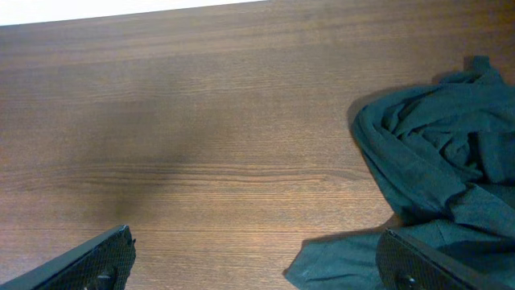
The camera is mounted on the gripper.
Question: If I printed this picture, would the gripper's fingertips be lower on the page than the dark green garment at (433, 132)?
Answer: Yes.

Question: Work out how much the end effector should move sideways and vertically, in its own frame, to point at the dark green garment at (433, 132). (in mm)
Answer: Right 250 millimetres, down 66 millimetres.

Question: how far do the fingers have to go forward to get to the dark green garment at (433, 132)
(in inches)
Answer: 10.6 inches.

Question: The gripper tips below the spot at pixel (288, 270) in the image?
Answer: No.

